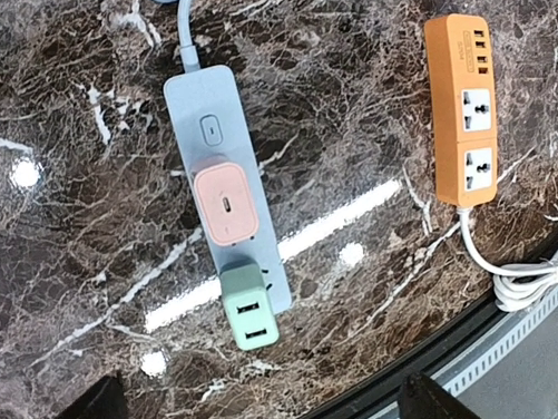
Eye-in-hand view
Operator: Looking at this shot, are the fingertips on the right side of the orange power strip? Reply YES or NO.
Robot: NO
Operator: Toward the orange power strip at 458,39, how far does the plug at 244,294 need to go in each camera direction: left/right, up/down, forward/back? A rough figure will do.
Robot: 164 mm to the right; 176 mm up; 49 mm forward
